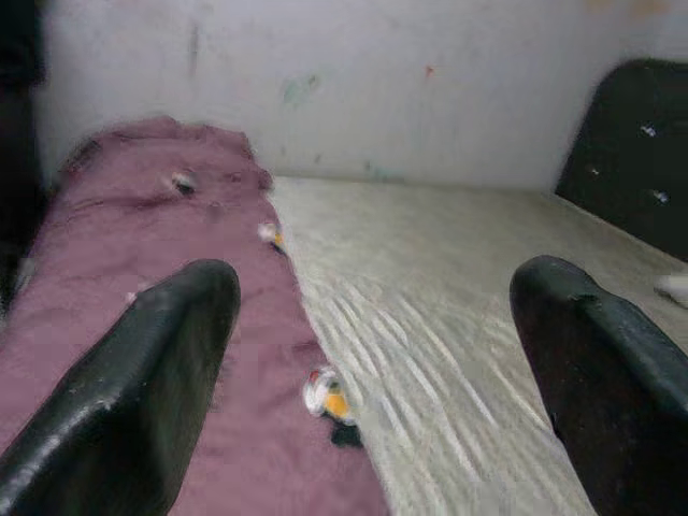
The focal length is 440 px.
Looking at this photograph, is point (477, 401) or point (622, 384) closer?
point (622, 384)

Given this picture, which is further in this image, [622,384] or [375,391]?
[375,391]

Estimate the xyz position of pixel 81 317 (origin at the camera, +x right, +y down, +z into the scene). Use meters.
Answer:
(-0.398, 0.090, 0.655)

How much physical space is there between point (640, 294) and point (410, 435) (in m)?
0.859

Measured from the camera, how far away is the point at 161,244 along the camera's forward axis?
0.853 meters

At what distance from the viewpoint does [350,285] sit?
35.08 inches

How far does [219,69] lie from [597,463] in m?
1.331

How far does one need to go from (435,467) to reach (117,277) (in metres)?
0.588

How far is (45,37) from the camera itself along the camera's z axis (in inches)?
41.45

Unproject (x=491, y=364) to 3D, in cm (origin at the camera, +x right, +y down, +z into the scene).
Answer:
(24.8, 18.3, 74.8)

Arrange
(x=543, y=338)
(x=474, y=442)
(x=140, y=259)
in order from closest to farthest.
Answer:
(x=543, y=338) → (x=474, y=442) → (x=140, y=259)

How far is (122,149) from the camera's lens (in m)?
1.084

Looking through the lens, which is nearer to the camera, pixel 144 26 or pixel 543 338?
pixel 543 338

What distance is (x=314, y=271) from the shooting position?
91.3 cm

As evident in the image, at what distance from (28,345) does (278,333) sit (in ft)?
1.119

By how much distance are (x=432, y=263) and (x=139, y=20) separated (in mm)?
952

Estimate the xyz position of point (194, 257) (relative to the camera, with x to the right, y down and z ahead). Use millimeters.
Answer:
(-292, 0, 837)

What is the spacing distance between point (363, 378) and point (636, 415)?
62.7cm

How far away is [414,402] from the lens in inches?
25.27

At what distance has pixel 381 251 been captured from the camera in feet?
3.460

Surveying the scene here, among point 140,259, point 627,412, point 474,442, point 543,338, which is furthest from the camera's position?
point 140,259

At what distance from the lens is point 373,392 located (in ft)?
2.117

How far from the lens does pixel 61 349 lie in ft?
1.958
